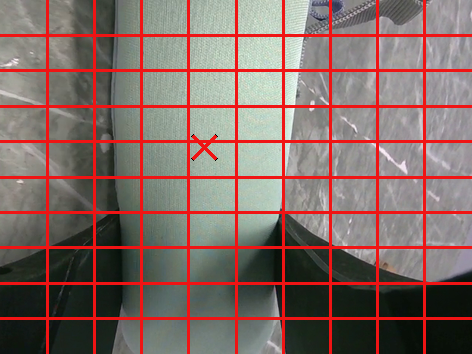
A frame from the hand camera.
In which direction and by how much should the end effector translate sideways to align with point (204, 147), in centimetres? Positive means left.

-0.3

